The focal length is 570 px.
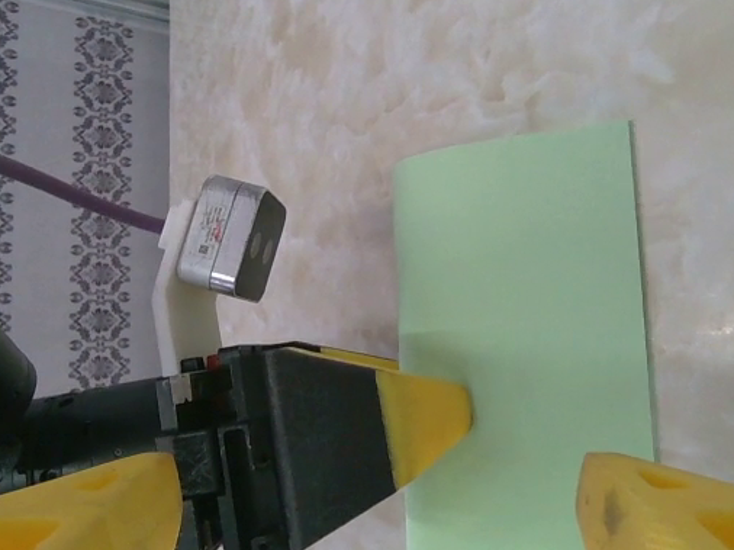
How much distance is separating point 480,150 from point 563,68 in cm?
4.8

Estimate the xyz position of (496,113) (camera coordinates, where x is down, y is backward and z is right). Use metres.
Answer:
(-0.065, -0.229, 0.052)

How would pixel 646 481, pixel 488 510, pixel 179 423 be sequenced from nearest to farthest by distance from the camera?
1. pixel 646 481
2. pixel 179 423
3. pixel 488 510

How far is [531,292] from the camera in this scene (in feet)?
0.699

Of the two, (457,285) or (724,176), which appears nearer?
(724,176)

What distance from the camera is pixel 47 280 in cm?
69.8

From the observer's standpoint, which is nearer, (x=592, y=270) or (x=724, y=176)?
(x=724, y=176)

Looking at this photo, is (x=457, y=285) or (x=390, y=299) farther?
(x=390, y=299)

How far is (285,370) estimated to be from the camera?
0.172 metres

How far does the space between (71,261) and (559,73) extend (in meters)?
0.674

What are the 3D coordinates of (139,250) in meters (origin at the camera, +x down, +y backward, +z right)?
(-0.033, -0.753, -0.298)

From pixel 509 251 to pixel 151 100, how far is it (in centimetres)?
69.5

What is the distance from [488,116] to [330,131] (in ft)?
0.463

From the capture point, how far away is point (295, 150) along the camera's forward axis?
0.396m

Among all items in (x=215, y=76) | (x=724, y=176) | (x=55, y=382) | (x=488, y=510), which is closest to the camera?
(x=724, y=176)

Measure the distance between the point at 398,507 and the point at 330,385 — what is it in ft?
0.473

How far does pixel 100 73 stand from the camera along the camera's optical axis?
749 mm

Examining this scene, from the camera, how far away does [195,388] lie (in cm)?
18.7

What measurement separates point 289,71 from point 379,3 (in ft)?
0.388

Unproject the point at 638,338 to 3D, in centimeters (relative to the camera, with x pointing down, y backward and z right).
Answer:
(2.0, -17.6, 8.5)

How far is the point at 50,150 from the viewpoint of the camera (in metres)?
0.712

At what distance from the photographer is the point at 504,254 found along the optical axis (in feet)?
0.738

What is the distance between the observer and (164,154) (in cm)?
77.9
